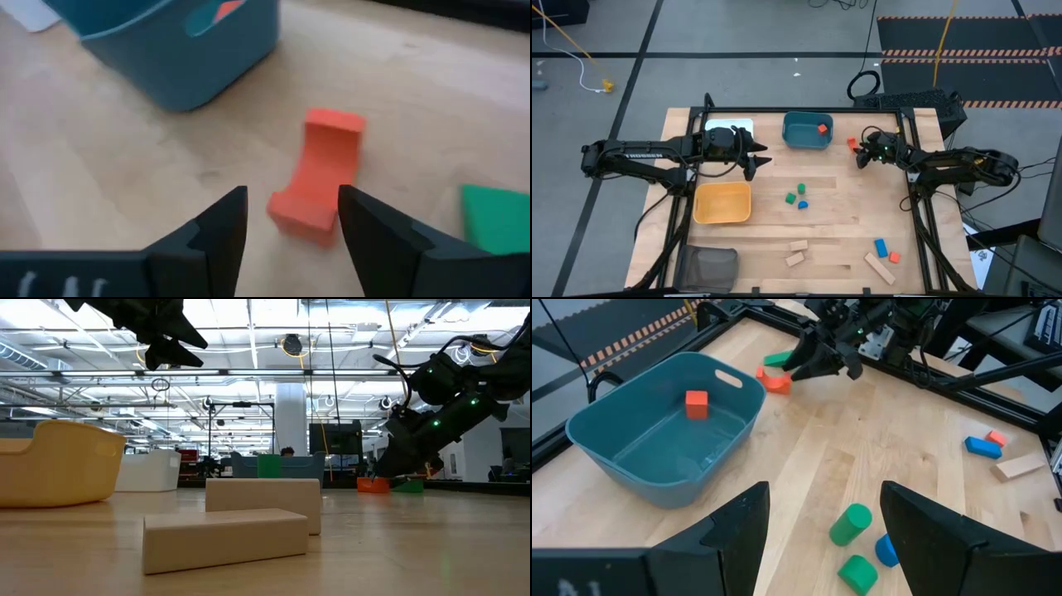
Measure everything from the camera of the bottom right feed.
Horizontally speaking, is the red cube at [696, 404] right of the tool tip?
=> Nope
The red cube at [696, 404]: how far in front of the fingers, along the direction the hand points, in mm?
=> 287mm
